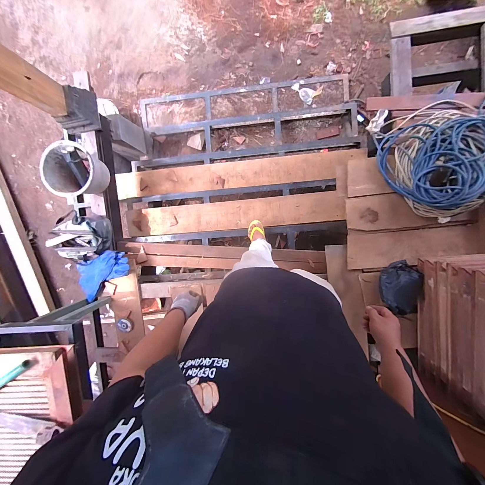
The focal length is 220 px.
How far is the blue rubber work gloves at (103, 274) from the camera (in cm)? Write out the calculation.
Edges: (79, 285), (128, 263)
Real size ~ 31.8 cm
Size in the image = sqrt((128 - 79)**2 + (285 - 263)**2) = 54 px
Distance = focal length * real size / size in the image = 220 * 31.8 / 54 = 129.6 cm
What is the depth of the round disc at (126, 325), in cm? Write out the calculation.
Edges: (116, 325), (133, 325)
Real size ~ 10.2 cm
Size in the image = 133 - 116 = 17 px
Distance = focal length * real size / size in the image = 220 * 10.2 / 17 = 132.0 cm
